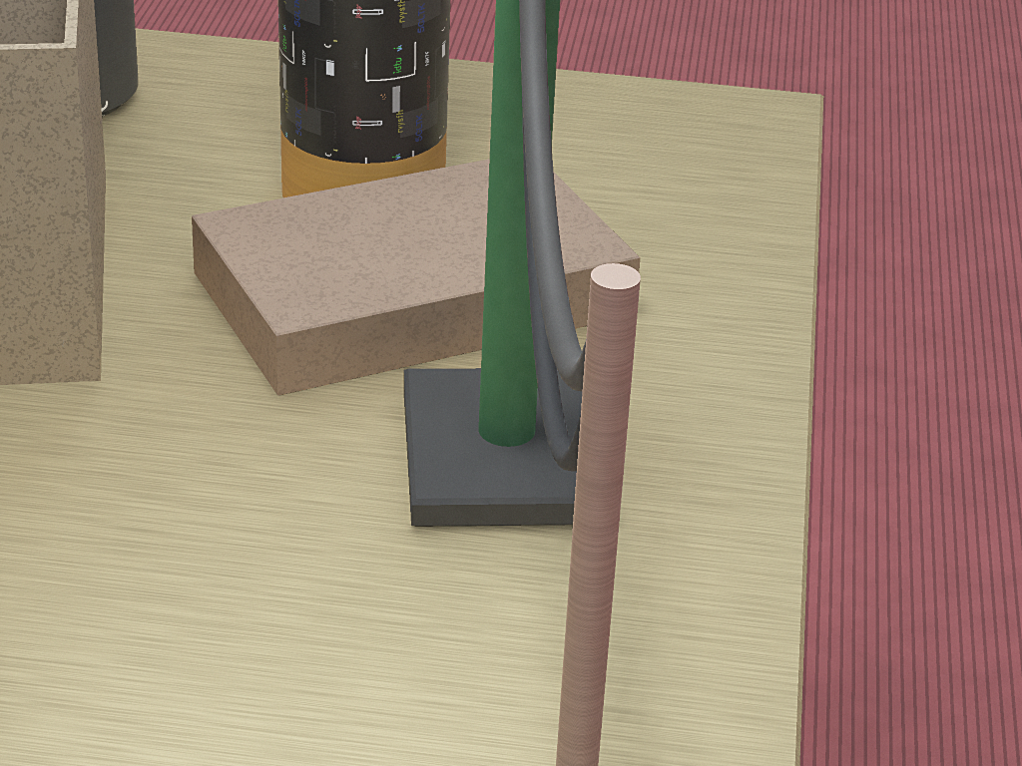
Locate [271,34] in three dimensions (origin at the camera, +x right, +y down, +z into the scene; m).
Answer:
(-0.340, -0.497, 3.142)

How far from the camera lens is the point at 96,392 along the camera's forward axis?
1.021 meters

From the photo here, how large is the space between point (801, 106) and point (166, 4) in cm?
206.5

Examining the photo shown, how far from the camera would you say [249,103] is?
127.1 cm

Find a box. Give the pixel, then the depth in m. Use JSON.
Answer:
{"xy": [373, 272], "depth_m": 1.054}

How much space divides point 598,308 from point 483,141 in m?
0.647

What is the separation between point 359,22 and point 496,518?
0.285m

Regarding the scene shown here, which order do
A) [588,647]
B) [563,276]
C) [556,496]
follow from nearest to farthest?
[588,647]
[563,276]
[556,496]

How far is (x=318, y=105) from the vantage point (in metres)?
1.120

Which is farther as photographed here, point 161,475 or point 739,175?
point 739,175

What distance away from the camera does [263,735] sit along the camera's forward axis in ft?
2.742

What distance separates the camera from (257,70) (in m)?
1.308

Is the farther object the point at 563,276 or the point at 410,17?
the point at 410,17

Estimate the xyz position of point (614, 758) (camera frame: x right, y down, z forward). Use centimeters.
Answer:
(3.9, 14.2, 83.3)

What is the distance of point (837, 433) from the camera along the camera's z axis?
2.371 m

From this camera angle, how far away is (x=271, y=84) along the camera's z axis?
1293 millimetres

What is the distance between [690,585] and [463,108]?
1.456ft

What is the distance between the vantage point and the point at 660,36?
3190 mm
